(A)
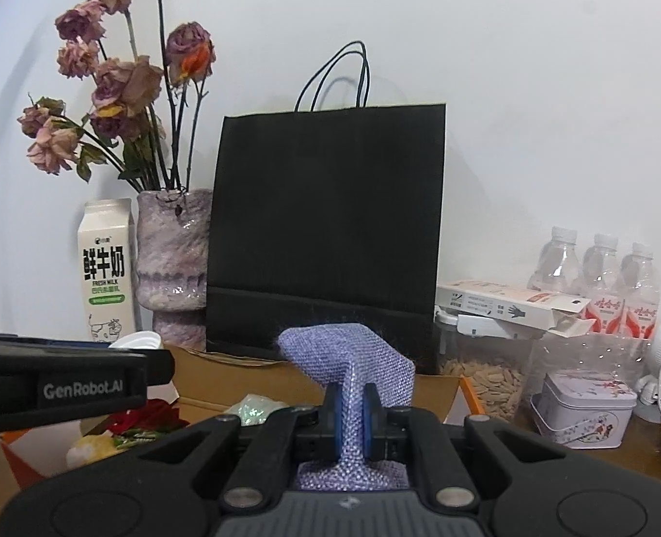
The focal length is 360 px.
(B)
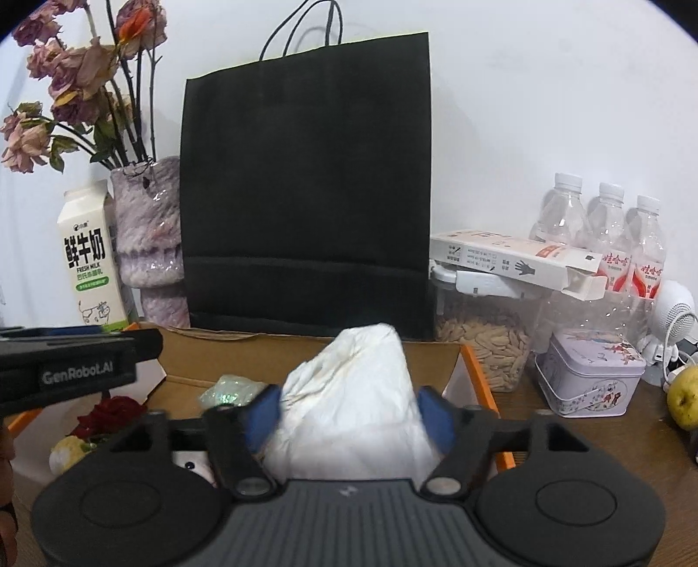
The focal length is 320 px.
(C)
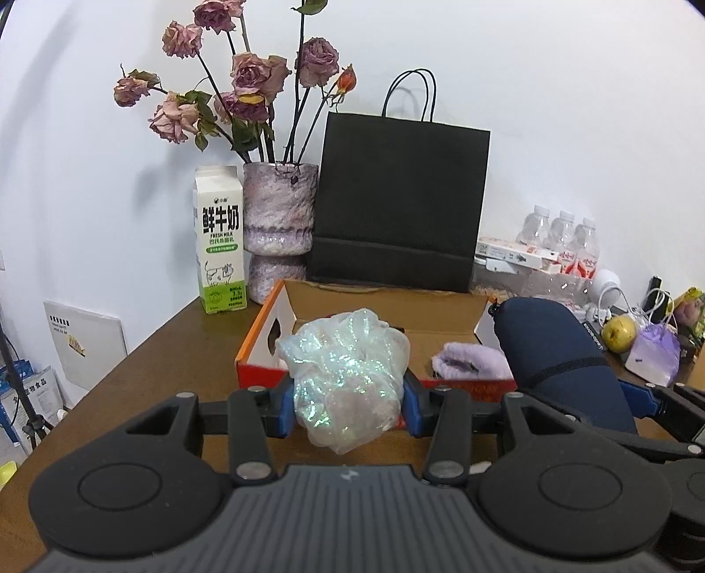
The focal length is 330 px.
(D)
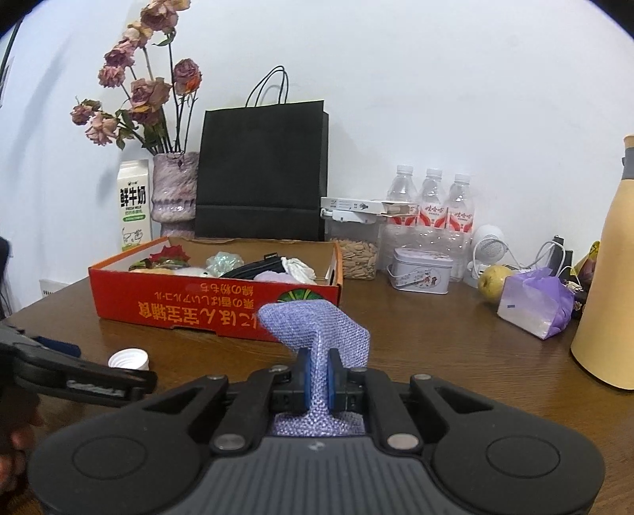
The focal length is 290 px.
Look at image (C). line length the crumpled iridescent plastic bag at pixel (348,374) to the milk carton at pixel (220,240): 416 mm.
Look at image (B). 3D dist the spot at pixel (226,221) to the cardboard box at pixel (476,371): 252 mm.
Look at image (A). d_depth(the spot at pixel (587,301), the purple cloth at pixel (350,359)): 148 mm.
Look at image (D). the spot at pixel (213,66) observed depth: 530 mm.
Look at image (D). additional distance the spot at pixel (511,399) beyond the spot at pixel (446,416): 158 mm.
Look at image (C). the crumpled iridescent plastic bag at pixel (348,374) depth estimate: 120 mm.
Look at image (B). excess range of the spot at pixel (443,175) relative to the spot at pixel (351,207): 75 mm.
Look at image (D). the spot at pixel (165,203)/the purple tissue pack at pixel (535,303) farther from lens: The spot at pixel (165,203).
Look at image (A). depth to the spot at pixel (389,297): 333 mm.
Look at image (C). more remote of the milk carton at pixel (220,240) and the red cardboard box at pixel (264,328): The milk carton.
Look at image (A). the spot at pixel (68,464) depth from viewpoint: 174 mm.
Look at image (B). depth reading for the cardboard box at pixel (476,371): 213 mm.
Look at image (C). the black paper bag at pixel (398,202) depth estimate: 472 mm.
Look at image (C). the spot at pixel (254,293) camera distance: 543 mm.
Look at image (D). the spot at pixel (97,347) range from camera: 258 mm.
